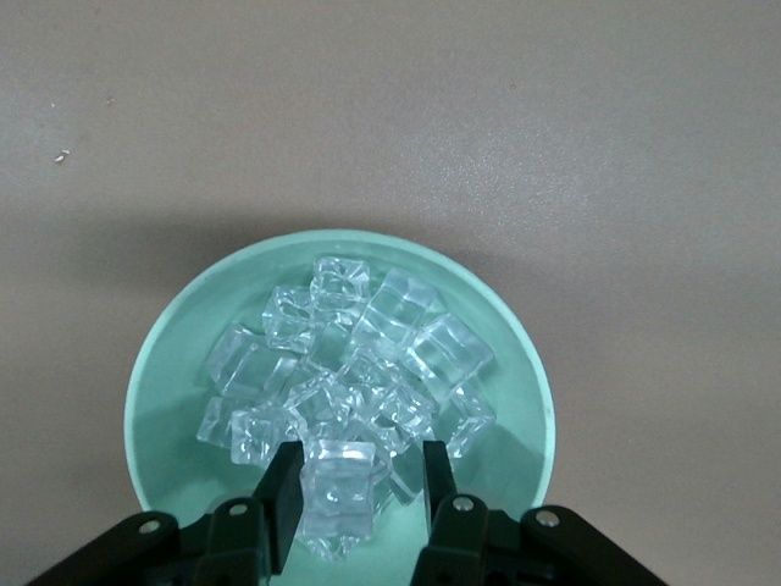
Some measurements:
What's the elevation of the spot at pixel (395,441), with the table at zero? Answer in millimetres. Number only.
27

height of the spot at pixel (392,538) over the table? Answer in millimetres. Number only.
31

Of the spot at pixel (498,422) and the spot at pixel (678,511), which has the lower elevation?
spot at pixel (678,511)

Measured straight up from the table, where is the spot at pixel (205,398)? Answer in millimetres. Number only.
26

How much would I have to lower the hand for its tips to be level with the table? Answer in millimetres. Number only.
36

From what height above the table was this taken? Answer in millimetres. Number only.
188

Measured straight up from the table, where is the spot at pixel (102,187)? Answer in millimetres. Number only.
0

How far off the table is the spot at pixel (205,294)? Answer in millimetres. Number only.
40

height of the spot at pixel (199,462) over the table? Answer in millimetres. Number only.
30

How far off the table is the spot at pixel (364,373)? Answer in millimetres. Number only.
25

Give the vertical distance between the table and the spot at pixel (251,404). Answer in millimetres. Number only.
26

